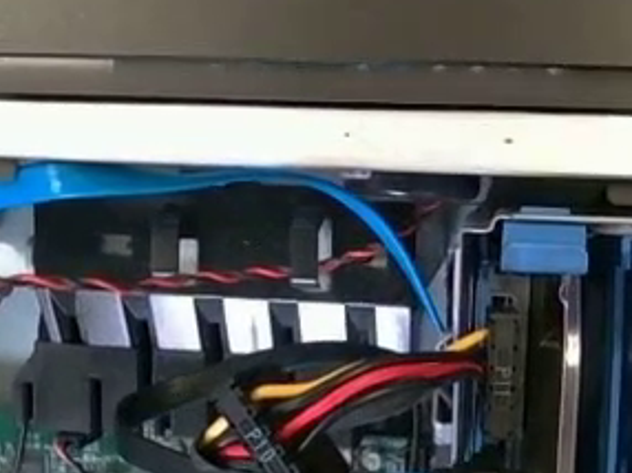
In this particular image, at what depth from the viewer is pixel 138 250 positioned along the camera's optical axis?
24.0 centimetres

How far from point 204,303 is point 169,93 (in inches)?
3.42

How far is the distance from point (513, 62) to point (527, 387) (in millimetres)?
66

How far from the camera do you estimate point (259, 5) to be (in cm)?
15.6

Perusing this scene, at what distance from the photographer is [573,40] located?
145 mm

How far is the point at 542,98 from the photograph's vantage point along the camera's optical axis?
148 mm

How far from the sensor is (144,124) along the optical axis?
0.164 metres

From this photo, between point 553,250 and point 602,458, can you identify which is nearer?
point 553,250

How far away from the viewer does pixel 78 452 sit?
13.42 inches

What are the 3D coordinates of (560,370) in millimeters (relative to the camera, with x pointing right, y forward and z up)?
(49, 171, -27)

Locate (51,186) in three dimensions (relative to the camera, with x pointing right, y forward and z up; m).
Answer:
(-0.051, 0.177, 0.010)

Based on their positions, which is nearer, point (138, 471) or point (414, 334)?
point (414, 334)

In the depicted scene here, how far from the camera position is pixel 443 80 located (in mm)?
151

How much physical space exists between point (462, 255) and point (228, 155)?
49 millimetres

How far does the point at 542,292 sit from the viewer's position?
0.169m

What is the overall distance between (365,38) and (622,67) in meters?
0.044

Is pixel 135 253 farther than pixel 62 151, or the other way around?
pixel 135 253

